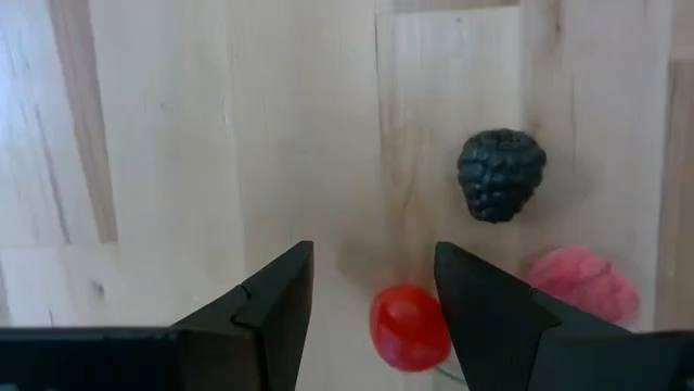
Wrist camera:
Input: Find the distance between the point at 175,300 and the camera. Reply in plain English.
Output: Somewhere near 12.1 centimeters.
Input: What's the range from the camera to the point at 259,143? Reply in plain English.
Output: The camera is 11.3 centimeters from the point at 259,143.
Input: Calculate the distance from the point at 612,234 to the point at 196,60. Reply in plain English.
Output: Straight line: 14.4 centimeters.
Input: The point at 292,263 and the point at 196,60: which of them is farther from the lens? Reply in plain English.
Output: I think the point at 196,60.
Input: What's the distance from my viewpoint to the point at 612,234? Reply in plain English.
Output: The camera is 11.2 centimeters from the point at 612,234.
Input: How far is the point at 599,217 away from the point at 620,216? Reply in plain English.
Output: Roughly 0.7 centimeters.
